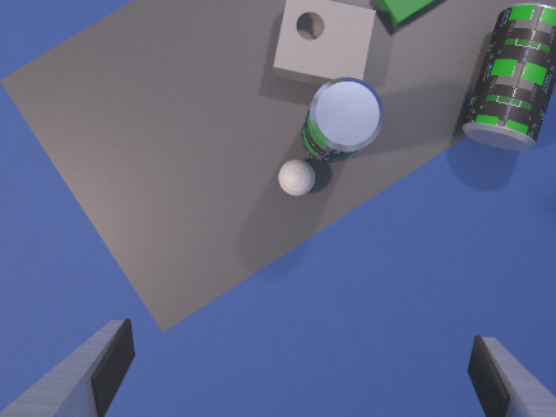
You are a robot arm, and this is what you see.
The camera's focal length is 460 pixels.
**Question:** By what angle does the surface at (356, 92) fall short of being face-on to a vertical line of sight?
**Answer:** roughly 0 degrees

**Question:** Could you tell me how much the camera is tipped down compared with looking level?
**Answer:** roughly 88 degrees

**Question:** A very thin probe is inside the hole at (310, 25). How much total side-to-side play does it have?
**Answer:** roughly 1.0 inches

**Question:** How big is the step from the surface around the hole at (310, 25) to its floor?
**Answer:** roughly 0.8 inches

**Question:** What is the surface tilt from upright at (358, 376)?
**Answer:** roughly 90 degrees

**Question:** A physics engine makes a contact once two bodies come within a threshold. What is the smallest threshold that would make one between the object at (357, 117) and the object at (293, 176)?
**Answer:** roughly 0.3 inches

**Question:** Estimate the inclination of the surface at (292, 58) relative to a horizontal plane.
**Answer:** roughly 0 degrees

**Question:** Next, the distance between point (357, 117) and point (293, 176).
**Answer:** roughly 4.5 inches

